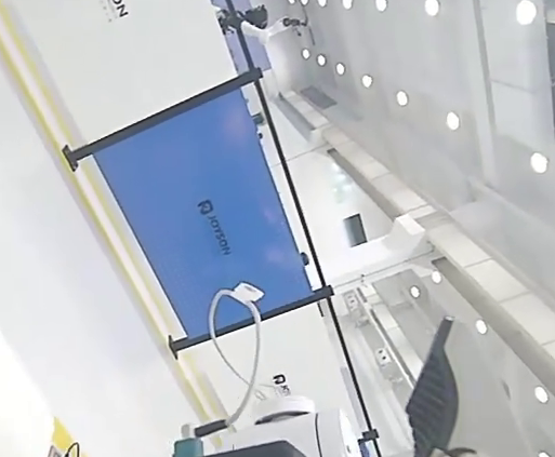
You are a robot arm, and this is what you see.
The camera is separated from the surface at (408, 293) by 736 centimeters.
Going straight from the surface at (410, 27) to the surface at (481, 218) covers 252 centimeters.
The camera is separated from the surface at (410, 27) by 705 centimeters.
In the comparison between the surface at (481, 218) and the surface at (107, 233), the closer to the camera is the surface at (107, 233).
Straight-line distance, the surface at (408, 293) to the surface at (107, 233): 523 centimeters.
Of the surface at (450, 117) and the surface at (122, 442), the more distant from the viewpoint is the surface at (450, 117).
The surface at (28, 263) lies at a distance from the surface at (450, 117) of about 610 centimeters.
